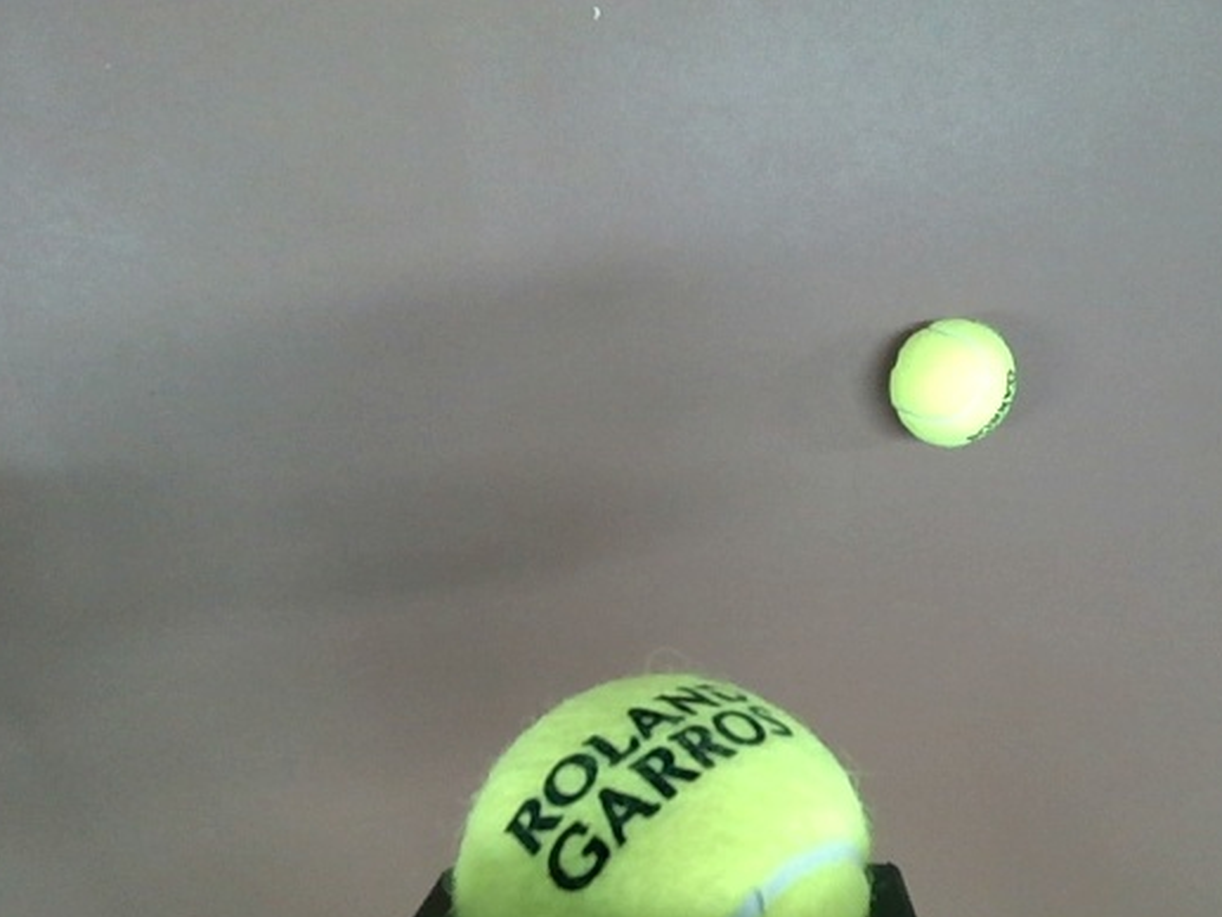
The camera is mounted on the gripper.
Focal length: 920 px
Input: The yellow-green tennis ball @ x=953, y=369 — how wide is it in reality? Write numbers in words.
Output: Sixty-four millimetres
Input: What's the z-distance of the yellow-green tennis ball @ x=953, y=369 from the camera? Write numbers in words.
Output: Four hundred seventy-four millimetres
